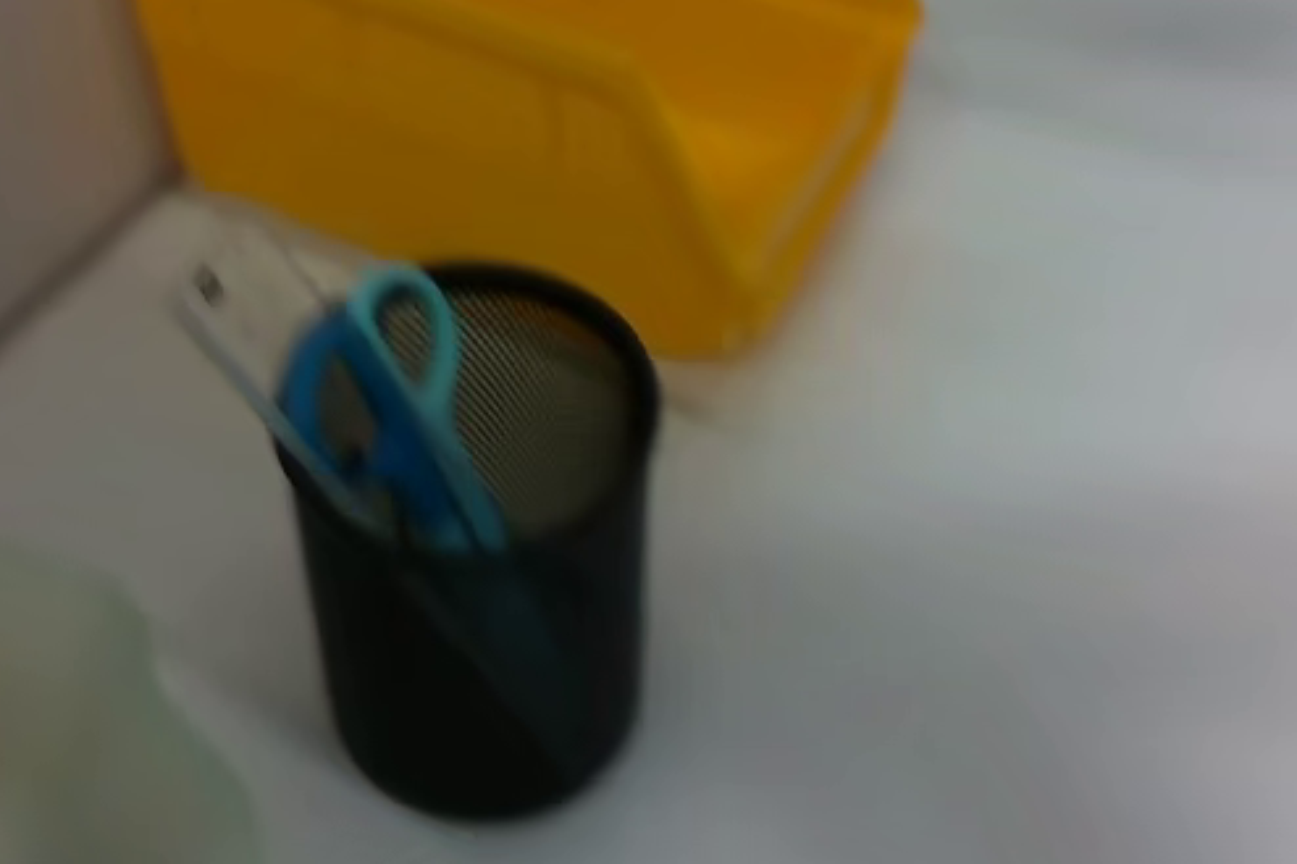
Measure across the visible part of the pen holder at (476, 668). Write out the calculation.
Physical span ≈ 12.7 cm
Edges: (443, 811), (481, 266)
Span in the image = √((481 − 443)² + (811 − 266)²) = 546 px
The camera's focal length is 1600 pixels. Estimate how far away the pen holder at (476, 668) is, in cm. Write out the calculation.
Distance = focal length × physical span / span in the image = 1600 × 12.7 / 546 = 37.2 cm
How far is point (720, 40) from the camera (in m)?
0.53
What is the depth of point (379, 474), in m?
0.35
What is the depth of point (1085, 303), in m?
0.49
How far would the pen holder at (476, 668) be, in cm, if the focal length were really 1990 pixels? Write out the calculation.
Distance = focal length × physical span / span in the image = 1990 × 12.7 / 546 = 46.3 cm
